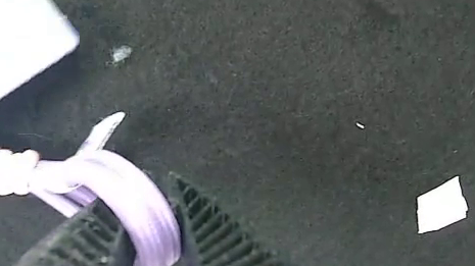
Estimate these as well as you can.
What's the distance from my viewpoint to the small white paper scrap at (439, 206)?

22 cm

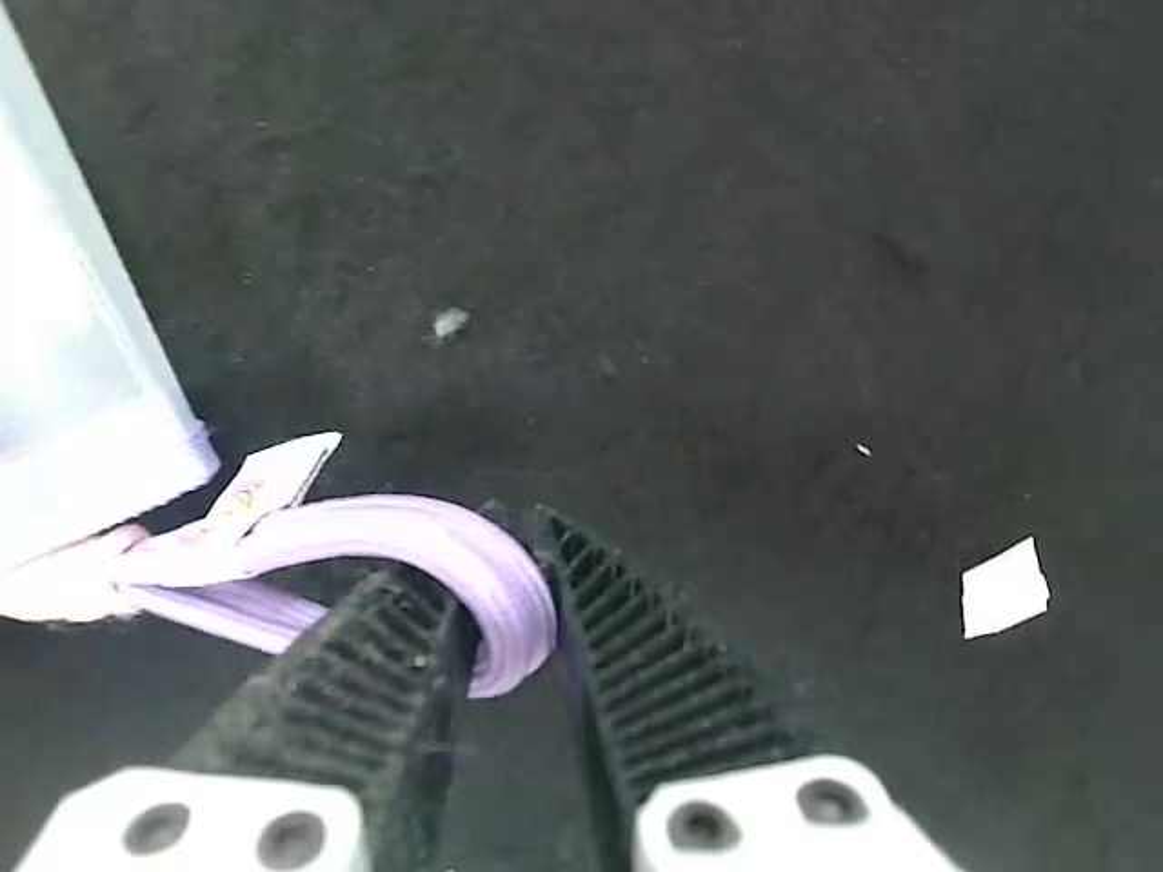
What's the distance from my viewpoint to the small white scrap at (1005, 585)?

22 cm

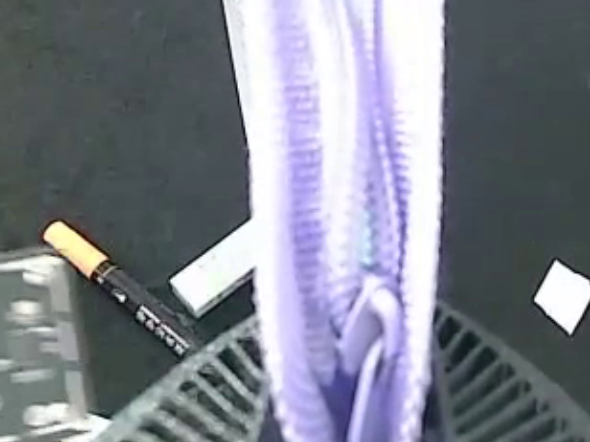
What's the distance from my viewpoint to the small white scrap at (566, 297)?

35 cm

